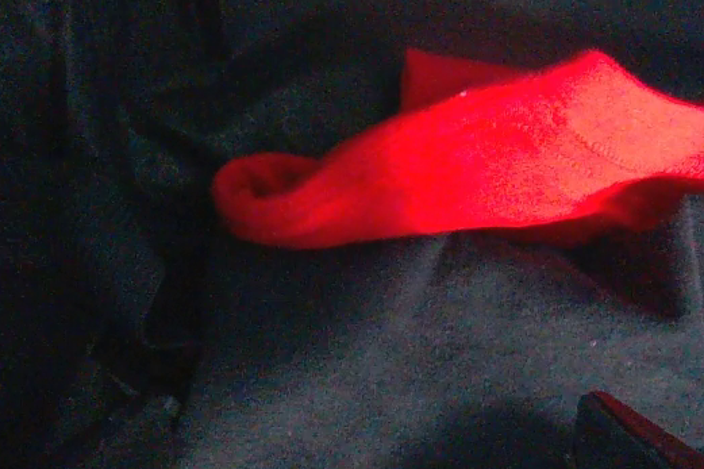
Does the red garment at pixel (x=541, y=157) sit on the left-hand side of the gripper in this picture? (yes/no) no
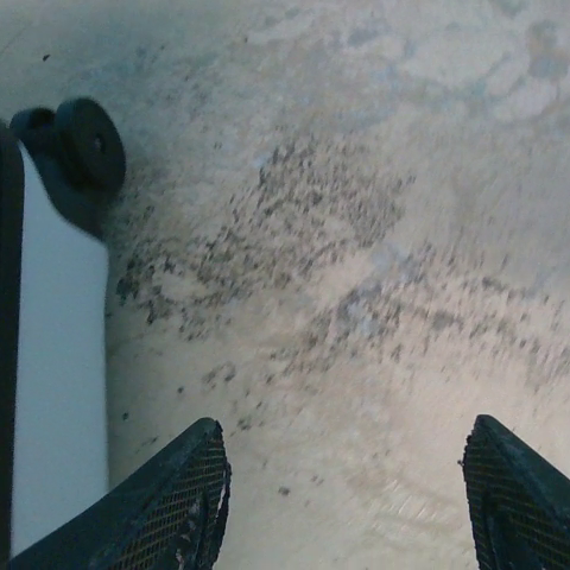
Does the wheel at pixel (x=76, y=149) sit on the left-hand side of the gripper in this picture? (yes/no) yes
